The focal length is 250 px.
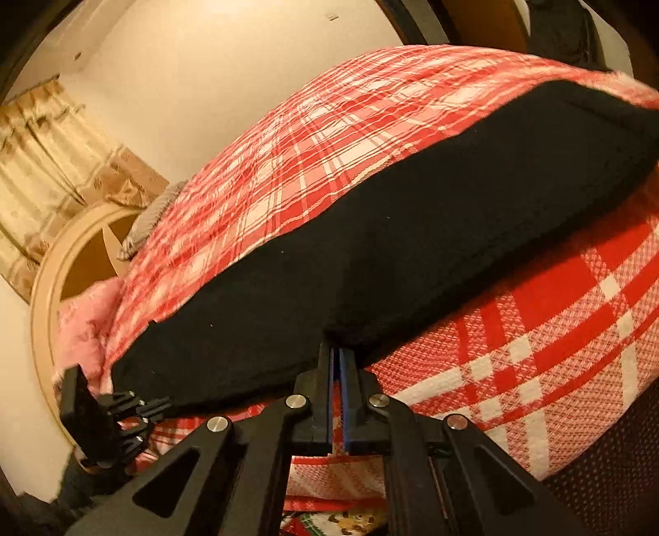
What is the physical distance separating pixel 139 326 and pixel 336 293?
0.56m

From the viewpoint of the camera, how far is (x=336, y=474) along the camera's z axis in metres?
0.10

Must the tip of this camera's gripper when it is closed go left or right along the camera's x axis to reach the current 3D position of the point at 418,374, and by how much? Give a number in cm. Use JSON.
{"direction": "right", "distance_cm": 3.2}

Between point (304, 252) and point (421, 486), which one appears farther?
point (304, 252)

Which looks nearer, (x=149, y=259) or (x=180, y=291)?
(x=180, y=291)

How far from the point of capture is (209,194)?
2.238 feet

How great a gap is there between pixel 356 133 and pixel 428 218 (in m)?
0.28

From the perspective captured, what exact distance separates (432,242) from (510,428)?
0.09 meters

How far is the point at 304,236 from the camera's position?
0.20 metres

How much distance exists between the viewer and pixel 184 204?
0.90 meters

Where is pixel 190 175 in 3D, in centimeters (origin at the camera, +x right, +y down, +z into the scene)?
(-134.1, -102.5, 195.8)

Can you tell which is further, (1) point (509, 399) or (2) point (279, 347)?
(2) point (279, 347)

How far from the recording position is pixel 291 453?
65 mm

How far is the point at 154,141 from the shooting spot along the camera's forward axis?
64.76 inches

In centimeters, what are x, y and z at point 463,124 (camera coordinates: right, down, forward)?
(11.8, -14.3, 17.2)

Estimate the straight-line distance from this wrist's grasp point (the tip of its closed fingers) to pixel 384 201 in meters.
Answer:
0.10

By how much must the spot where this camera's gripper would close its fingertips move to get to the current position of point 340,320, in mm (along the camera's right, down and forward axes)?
(3, -16, 8)

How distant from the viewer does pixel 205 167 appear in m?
1.28

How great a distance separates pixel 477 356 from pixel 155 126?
2698 millimetres

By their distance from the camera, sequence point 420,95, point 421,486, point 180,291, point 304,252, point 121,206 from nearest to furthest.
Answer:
1. point 421,486
2. point 304,252
3. point 420,95
4. point 180,291
5. point 121,206

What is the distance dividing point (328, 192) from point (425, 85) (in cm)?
30.4

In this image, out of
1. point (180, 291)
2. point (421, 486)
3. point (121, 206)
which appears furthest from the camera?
point (121, 206)

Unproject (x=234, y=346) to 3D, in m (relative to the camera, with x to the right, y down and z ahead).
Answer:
(-0.082, 0.053, 0.198)

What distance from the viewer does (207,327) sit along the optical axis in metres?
0.24

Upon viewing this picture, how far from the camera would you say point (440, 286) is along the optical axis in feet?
0.33

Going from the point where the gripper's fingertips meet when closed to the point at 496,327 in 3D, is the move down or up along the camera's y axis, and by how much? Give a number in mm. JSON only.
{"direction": "up", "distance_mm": 21}

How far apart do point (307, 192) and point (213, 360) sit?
0.703 ft
